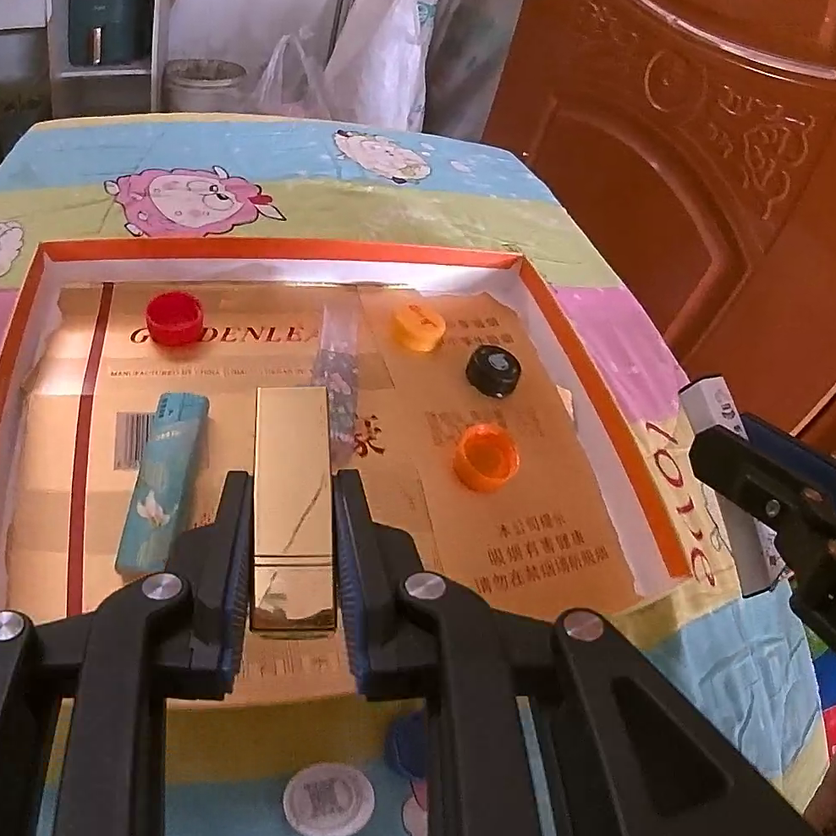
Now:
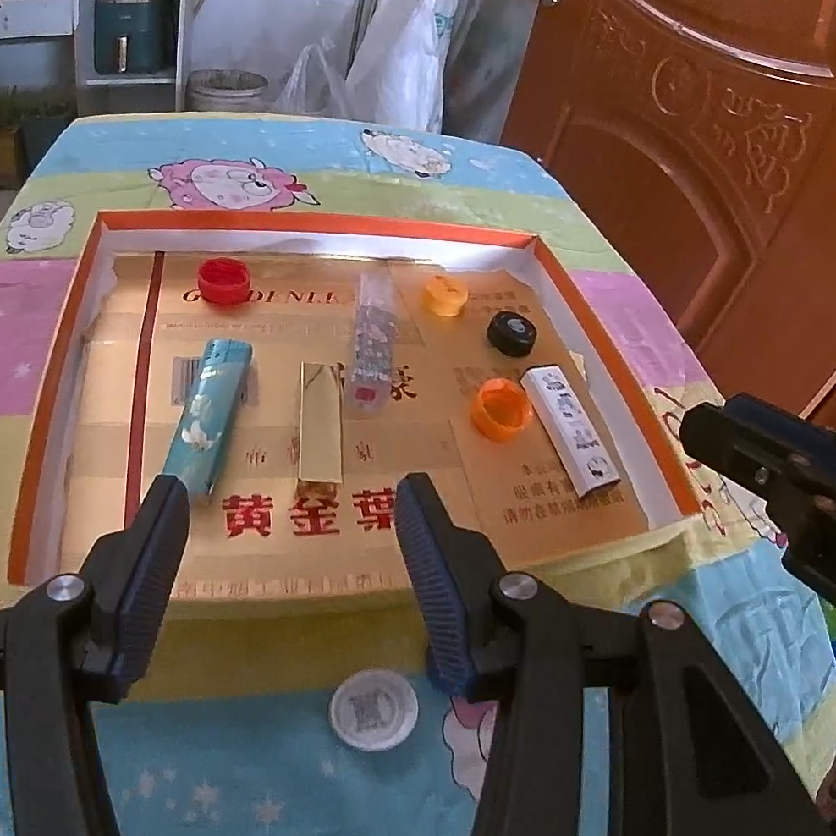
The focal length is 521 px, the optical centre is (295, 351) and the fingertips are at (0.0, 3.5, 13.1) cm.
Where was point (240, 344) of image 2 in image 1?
[195, 398]
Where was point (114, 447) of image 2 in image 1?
[55, 517]
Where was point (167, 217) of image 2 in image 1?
[114, 246]
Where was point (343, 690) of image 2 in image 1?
[297, 779]
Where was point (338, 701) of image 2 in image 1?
[292, 790]
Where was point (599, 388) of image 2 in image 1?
[586, 428]
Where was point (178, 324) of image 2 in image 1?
[125, 371]
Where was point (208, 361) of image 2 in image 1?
[161, 420]
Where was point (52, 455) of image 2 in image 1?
out of view
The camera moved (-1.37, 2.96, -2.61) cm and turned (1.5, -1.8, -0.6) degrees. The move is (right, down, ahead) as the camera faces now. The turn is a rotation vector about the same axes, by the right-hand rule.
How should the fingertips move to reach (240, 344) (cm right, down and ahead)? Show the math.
Same point in image 1: (195, 398)
Lens distortion: small
With the camera's turn undone = (195, 398) rotated by (-1.5, 1.8, 0.6) degrees = (211, 411)
Disparity in y = 411 - 344 = 67 px
Pixels from centre = 411 - 351 = 60 px
Depth = (focal length · move down - pixels from centre · move ahead) / disparity = (521 · 2.96 - 60 · (-2.61)) / 67 = (1542.16 - (-156.6)) / 67 = 1698.76 / 67 = 25.4 cm
Right of the camera = (x - centre x) · depth / focal length = (240 - 295) · 25.4 / 521 = -2.7 cm
Down from the camera = (y - centre y) · depth / focal length = (344 - 351) · 25.4 / 521 = -0.3 cm
From the fingertips = (right, down, depth) - fingertips = (-2.7, -0.3, 25.4) - (0.0, 3.5, 13.1) = (-2.7, -3.8, 12.3) cm
Is that point where the fingertips would close? no
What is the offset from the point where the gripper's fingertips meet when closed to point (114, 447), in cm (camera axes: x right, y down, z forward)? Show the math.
Same point in image 1: (55, 517)
Lens distortion: too large to triangulate
Estimated depth ≈ 21.6 cm
Right of the camera ≈ -7.9 cm
Down from the camera ≈ 4.2 cm
From the fingertips = (right, down, depth) - fingertips = (-7.9, 4.2, 21.6) - (0.0, 3.5, 13.1) = (-7.9, 0.7, 8.5) cm
Is that point where the fingertips would close? no
